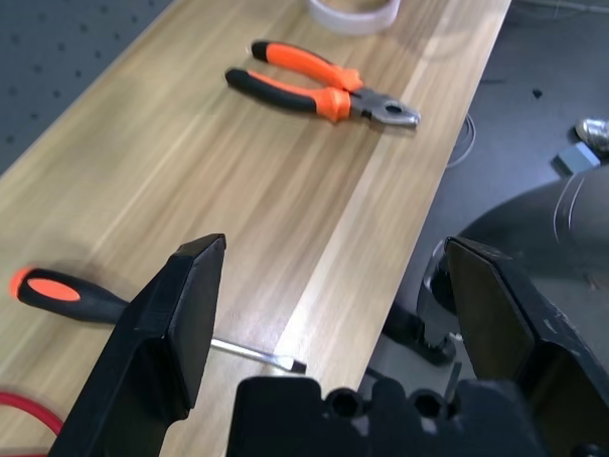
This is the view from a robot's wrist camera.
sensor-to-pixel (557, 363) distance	3in
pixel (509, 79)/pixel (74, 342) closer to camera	pixel (74, 342)
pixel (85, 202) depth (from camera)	11in
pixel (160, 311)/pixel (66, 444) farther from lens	pixel (160, 311)
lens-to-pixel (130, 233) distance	10in
